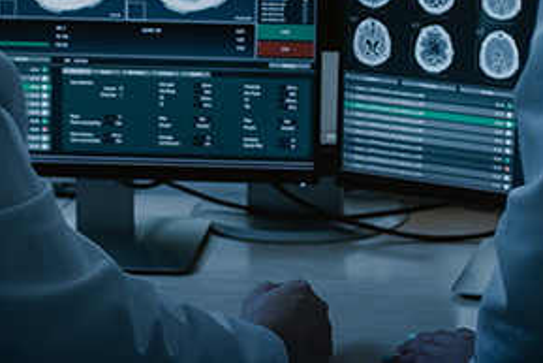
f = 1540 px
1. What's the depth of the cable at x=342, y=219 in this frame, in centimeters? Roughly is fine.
Around 170 cm.
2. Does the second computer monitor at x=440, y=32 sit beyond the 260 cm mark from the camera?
nope
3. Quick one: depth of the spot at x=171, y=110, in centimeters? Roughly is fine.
I'd say 161 cm.
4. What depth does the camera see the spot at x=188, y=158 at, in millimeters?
Maybe 1612 mm.
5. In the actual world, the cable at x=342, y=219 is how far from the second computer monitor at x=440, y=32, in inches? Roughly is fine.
It comes to 10 in.
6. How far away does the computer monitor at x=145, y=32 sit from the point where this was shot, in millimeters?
That's 1608 mm.
